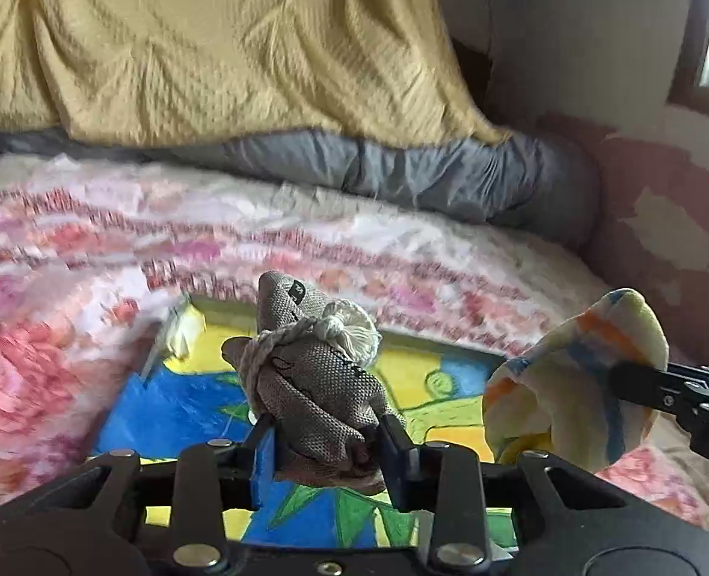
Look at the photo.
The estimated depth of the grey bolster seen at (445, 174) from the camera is 107.4 cm.
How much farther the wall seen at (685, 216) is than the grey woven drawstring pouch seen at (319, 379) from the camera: 77.0 cm.
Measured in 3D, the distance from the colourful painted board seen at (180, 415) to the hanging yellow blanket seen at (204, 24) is 98.0 cm.
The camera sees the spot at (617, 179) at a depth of 113.1 cm.
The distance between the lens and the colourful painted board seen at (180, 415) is 32.0 cm.
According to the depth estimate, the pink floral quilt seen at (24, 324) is 31.5 cm from the camera.
